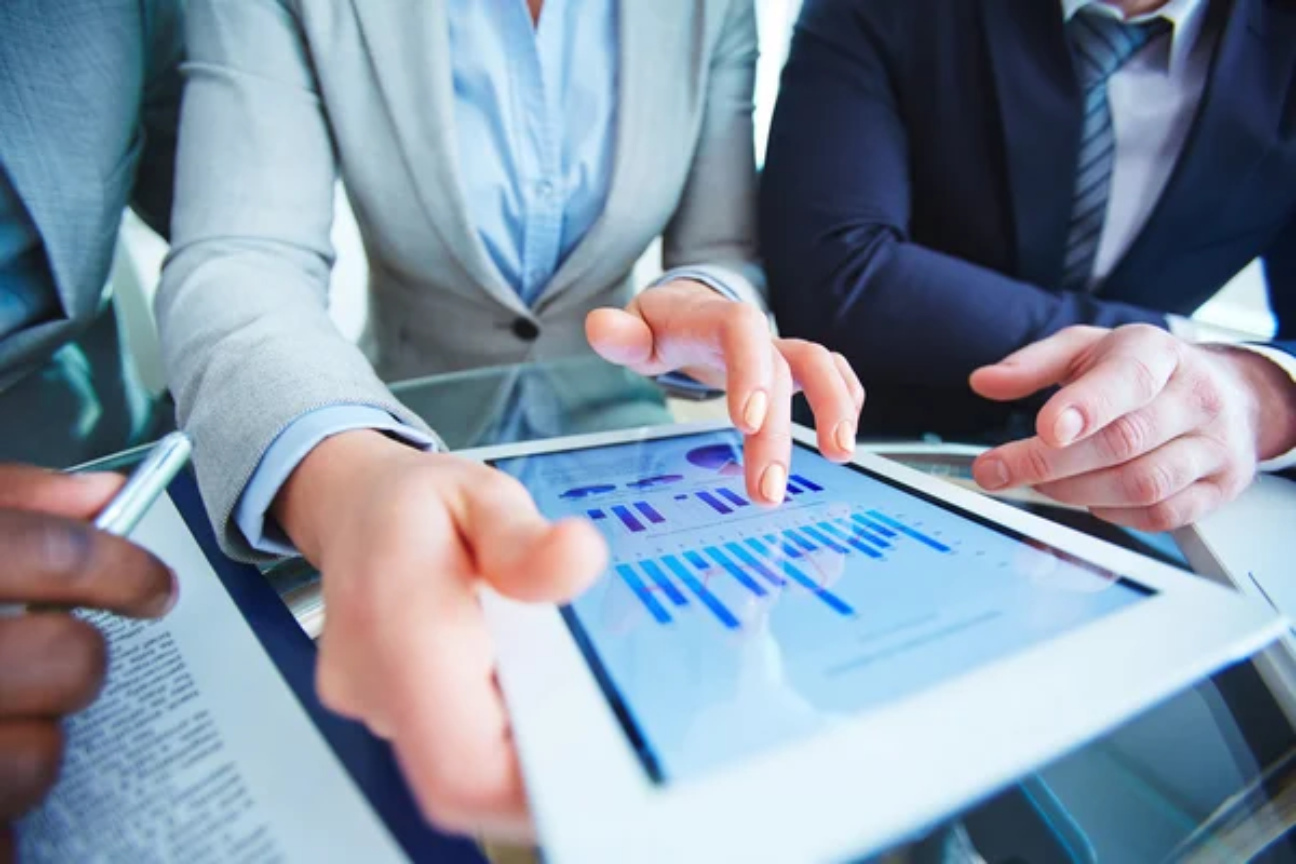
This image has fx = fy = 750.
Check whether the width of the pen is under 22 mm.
Yep
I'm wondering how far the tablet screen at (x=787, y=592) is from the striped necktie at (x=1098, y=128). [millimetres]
419 mm
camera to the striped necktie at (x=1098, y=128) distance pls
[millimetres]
483 mm
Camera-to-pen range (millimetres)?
246 mm
